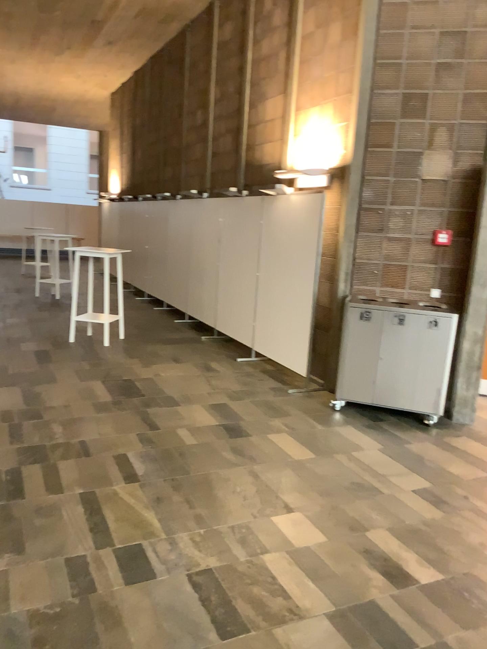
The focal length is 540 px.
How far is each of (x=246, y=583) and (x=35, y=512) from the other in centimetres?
122

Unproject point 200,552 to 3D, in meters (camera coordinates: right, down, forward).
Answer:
(-0.21, 1.15, 2.62)

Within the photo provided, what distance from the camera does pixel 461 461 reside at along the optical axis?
3.88 metres

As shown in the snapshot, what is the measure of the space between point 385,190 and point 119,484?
3.48 metres

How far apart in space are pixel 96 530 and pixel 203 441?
1.28 meters

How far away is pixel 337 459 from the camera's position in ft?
12.5

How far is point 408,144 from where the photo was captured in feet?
16.0

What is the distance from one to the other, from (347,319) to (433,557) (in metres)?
2.32

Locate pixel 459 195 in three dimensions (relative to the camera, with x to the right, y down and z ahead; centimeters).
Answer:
(194, -109, 481)

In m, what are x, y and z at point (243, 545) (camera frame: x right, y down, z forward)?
(0.00, 1.15, 2.71)

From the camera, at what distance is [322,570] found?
8.37 feet

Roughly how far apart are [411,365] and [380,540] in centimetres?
204

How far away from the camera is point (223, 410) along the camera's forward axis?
459cm

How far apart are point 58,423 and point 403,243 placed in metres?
3.37

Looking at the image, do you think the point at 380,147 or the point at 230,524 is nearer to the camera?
the point at 230,524

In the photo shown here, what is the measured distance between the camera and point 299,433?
13.9ft

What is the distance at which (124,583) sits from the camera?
237 centimetres

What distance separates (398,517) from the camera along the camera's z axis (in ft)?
10.1

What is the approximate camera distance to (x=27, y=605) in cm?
219
